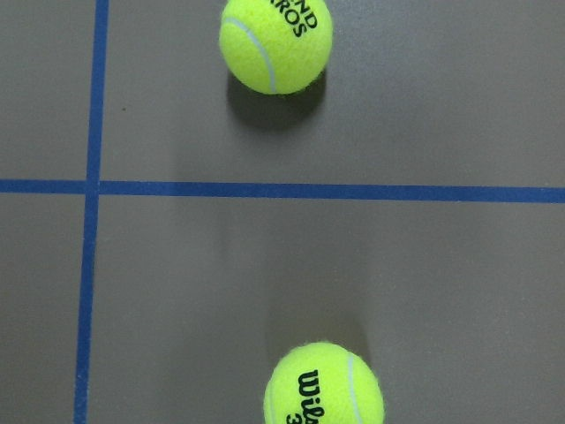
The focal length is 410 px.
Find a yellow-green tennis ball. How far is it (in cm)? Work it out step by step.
Position in the image: (275, 41)
Edge pixels: (220, 47), (331, 47)
Size in pixels = 331 − 220 = 111 px
True size ≈ 6.6 cm
Distance from the camera = focal length × true size / size in pixels = 410 × 6.6 / 111 = 24.4 cm
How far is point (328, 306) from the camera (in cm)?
27.7
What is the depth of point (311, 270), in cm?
27.9
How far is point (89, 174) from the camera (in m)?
0.29
